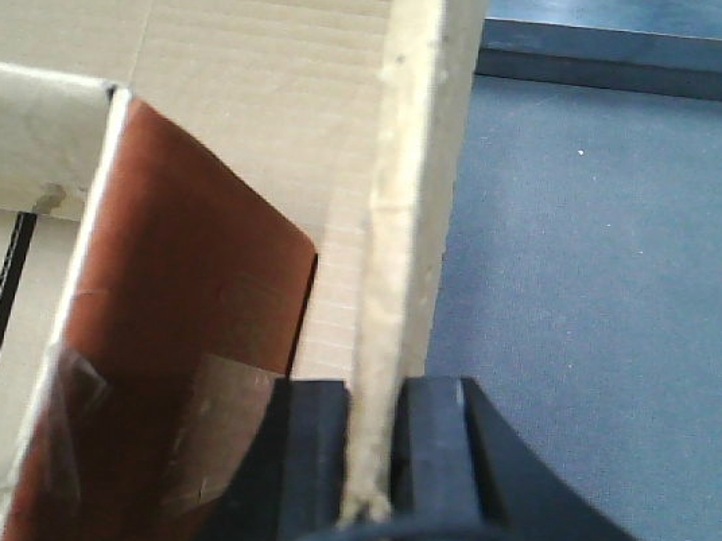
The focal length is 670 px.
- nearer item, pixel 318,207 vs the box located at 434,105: the box located at 434,105
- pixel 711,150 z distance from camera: 72.0 cm
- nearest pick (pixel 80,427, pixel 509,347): pixel 80,427
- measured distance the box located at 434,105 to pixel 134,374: 8.5 cm
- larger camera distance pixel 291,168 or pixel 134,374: pixel 291,168
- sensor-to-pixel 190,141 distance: 14.9 cm
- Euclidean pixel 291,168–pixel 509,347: 34.3 cm
